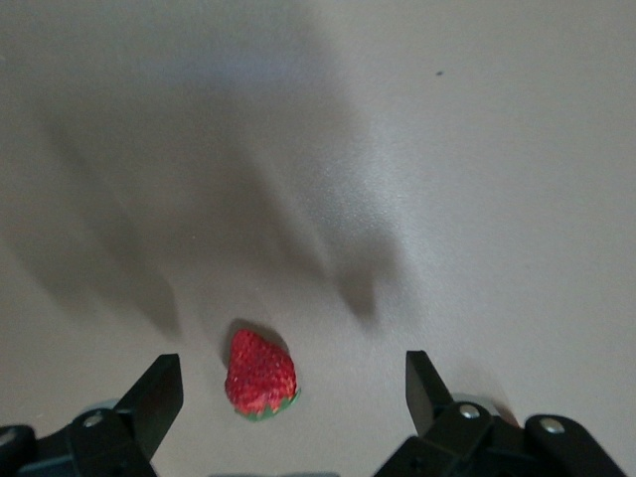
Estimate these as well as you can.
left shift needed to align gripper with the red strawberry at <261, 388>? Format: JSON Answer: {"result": true}
